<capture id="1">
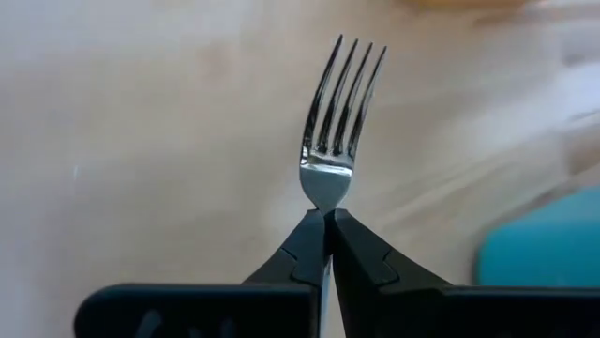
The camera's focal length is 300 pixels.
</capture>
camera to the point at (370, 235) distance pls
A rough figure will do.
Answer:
8 centimetres
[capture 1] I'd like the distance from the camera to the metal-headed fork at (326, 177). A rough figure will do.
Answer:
11 centimetres
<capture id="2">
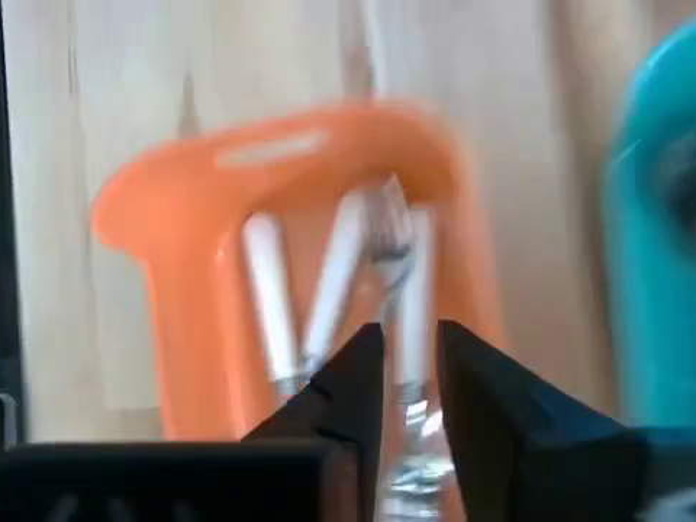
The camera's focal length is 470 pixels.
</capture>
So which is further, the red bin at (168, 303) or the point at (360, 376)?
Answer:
the red bin at (168, 303)
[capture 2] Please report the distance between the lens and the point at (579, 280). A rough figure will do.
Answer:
21 centimetres
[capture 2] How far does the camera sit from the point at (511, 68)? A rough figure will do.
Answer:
23 centimetres
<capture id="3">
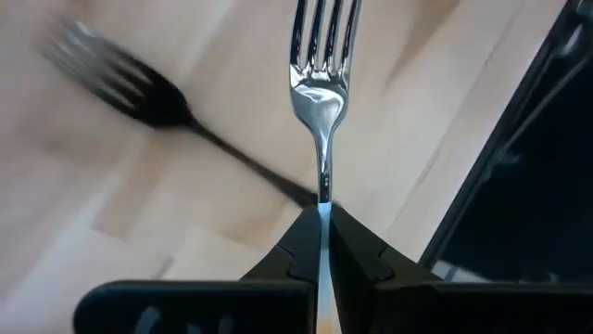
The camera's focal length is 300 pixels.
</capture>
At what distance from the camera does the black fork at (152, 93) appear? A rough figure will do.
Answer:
14 centimetres
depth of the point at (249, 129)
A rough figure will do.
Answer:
16 centimetres
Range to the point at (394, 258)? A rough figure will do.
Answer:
7 centimetres
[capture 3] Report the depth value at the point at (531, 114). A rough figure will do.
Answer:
26 centimetres
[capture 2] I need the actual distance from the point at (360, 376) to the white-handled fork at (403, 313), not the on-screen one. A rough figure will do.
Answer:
15 centimetres
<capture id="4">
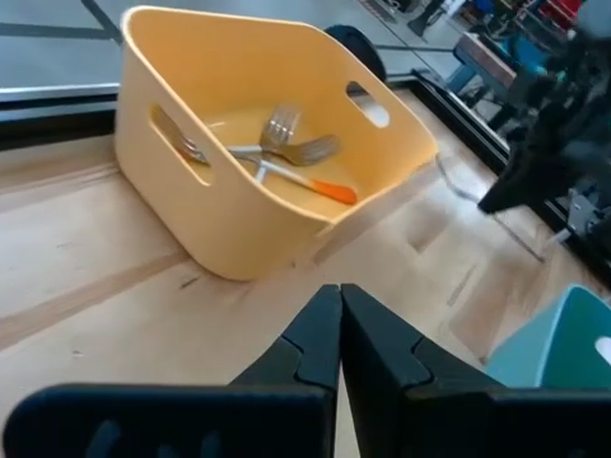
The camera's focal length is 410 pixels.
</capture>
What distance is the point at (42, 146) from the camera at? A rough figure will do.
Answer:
22 centimetres
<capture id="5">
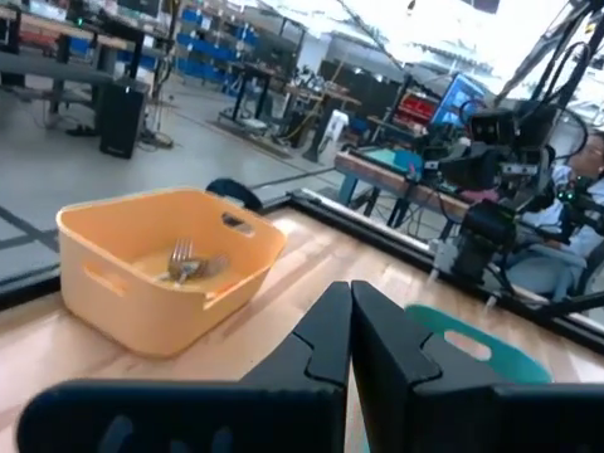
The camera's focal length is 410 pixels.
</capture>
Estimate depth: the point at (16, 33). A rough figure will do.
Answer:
305 centimetres
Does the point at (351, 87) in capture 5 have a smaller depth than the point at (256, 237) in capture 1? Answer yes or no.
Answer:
no
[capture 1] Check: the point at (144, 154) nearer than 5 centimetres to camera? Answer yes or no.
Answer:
no
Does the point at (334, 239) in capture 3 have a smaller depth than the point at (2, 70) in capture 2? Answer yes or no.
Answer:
yes
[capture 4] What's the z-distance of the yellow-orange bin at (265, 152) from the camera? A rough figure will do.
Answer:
32 centimetres
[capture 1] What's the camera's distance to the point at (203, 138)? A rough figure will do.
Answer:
13 centimetres
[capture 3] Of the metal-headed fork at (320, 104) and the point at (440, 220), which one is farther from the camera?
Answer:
the point at (440, 220)
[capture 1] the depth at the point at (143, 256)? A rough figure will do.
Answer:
11 centimetres
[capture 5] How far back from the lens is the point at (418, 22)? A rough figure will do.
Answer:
457 centimetres
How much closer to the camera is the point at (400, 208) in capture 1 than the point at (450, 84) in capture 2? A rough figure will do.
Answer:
7 centimetres
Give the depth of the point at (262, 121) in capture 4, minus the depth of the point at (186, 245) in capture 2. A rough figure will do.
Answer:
11 centimetres
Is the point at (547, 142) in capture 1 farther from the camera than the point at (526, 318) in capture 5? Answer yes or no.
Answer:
no
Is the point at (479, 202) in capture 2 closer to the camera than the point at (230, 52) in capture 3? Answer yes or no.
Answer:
no
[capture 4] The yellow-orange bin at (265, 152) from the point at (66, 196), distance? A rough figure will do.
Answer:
15 centimetres
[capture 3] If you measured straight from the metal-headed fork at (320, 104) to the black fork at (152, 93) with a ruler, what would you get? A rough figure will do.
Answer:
9 centimetres
